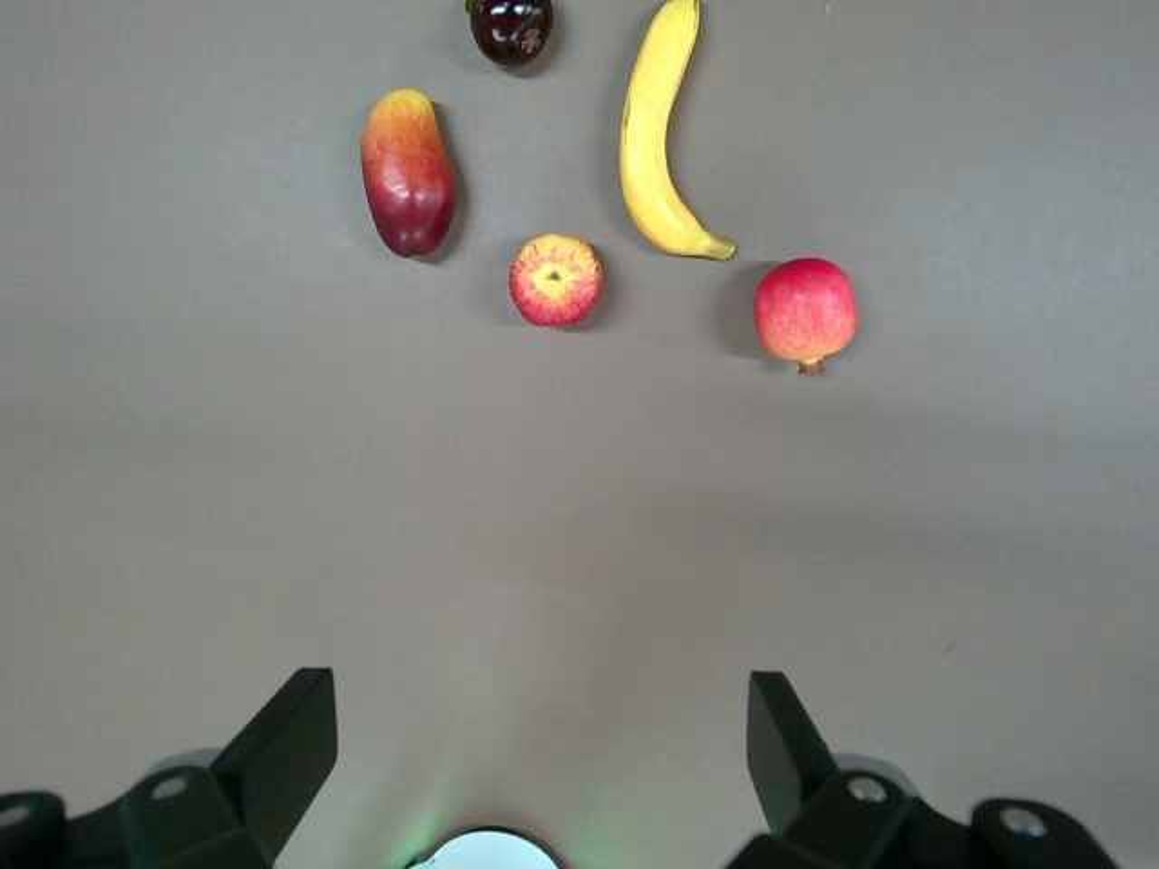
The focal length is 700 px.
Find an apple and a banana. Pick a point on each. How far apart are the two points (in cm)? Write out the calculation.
Apple: at (556, 272), depth ~ 51.5 cm
Banana: at (658, 209), depth ~ 52.6 cm
Offset in the image plane ~ 9.1 cm
Depth offset = 52.6 - 51.5 = 1.1 cm
Distance = sqrt(offset in the image plane**2 + depth offset**2) = sqrt(9.1**2 + 1.1**2) = 9.2 cm
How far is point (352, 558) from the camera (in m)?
0.64
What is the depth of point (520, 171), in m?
0.56
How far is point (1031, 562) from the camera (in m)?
0.60
